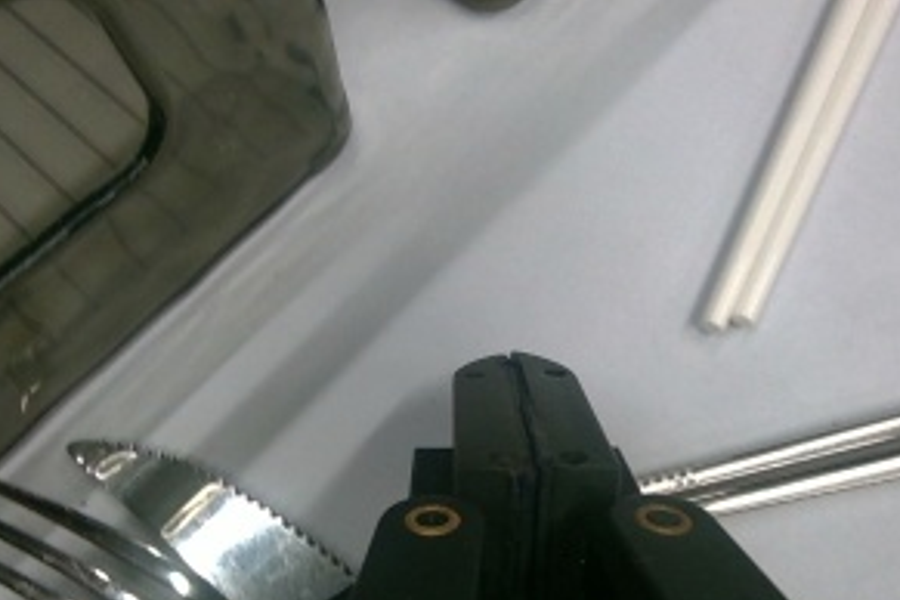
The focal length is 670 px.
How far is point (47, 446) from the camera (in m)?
0.115
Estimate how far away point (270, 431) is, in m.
0.115
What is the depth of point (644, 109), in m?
0.131
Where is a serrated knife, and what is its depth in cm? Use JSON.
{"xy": [273, 570], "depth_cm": 10.5}
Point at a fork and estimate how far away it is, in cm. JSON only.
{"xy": [140, 589], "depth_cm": 10.6}
